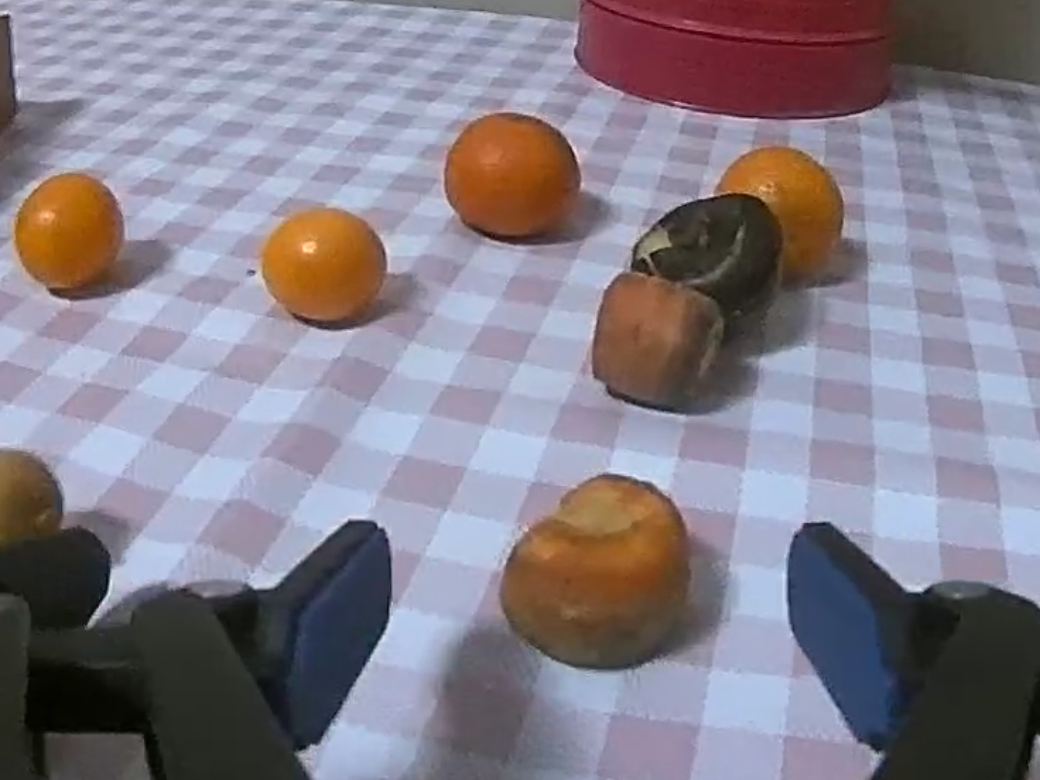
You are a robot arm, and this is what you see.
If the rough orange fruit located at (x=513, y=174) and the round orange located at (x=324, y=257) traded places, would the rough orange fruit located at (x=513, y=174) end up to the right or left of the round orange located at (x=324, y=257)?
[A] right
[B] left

[B] left

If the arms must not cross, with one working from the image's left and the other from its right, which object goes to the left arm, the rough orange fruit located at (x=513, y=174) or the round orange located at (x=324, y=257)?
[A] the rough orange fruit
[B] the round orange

[B] the round orange

